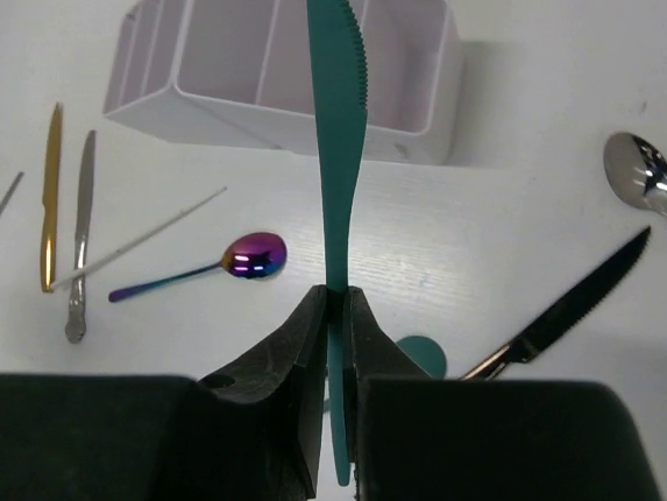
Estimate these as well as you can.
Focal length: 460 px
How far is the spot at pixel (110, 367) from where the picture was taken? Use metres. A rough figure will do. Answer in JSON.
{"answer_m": 0.46}
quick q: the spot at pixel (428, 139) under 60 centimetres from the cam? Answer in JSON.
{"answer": true}
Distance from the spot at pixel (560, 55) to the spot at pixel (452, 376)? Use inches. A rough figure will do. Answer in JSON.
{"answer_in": 10}
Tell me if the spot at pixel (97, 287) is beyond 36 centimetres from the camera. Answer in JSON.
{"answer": true}
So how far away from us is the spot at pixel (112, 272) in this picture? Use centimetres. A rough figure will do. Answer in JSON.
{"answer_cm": 47}
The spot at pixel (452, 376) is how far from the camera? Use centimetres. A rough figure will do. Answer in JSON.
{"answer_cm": 32}
